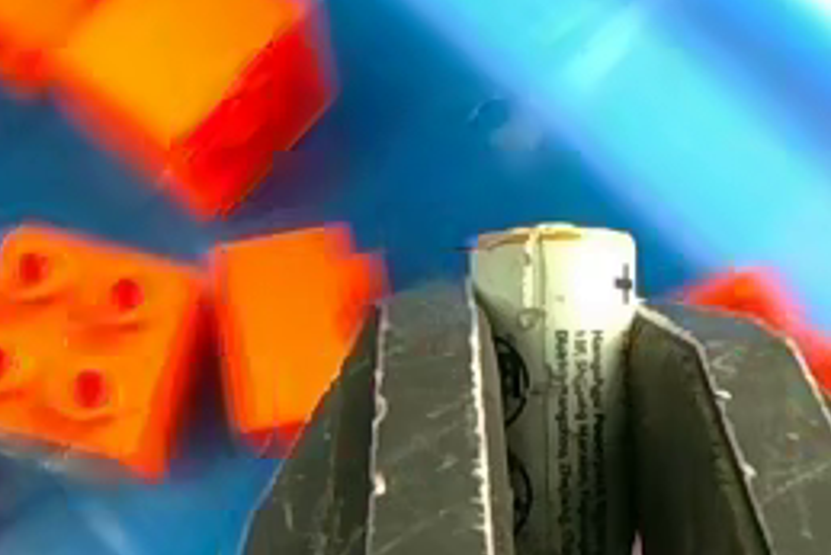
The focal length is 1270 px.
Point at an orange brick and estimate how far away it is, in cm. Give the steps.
Position in the image: (75, 360)
Edge pixels: (49, 448), (104, 246)
Size in the image = sqrt((104 - 49)**2 + (448 - 246)**2) = 209 px
Actual size ~ 3.0 cm
Depth = focal length * actual size / size in the image = 1270 * 3.0 / 209 = 18.2 cm
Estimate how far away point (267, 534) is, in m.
0.067
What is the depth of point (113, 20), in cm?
18.6
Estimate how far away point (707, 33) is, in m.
0.171
